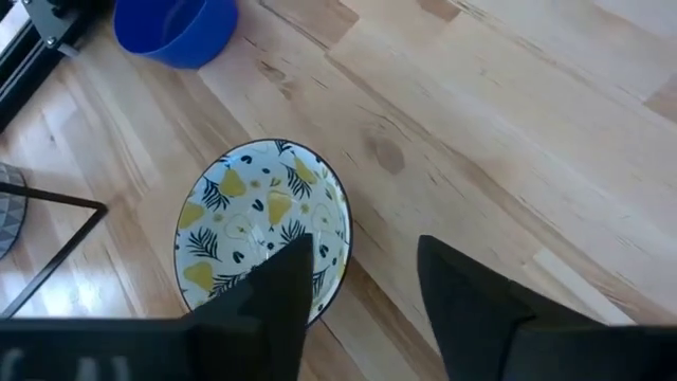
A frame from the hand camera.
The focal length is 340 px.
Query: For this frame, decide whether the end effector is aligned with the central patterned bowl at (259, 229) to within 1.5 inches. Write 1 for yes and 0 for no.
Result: 0
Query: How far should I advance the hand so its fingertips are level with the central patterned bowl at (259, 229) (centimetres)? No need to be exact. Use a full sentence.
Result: Ignoring sideways offset, the central patterned bowl at (259, 229) is ahead of the fingertips along the tool axis by 13 centimetres.
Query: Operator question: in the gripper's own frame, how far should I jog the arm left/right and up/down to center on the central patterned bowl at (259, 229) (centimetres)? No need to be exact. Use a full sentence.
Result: To line the gripper up with the central patterned bowl at (259, 229) in its own frame, it should move 7 centimetres left and 5 centimetres down.
